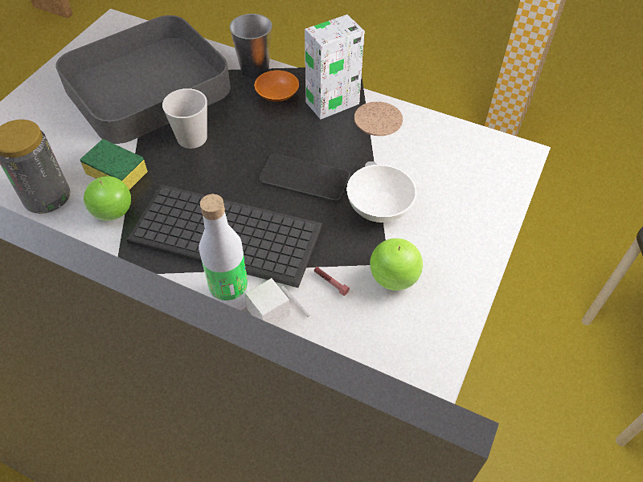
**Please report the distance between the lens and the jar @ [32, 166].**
1.0 metres.

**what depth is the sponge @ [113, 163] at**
1.1 metres.

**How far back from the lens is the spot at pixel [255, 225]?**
1.1 metres.

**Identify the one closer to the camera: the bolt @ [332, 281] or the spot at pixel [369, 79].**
The bolt @ [332, 281].

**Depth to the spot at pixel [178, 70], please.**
1.3 metres.

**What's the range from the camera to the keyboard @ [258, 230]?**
1.1 metres.

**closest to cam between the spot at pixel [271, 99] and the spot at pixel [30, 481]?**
The spot at pixel [271, 99].

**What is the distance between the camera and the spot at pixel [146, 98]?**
1.3 metres.

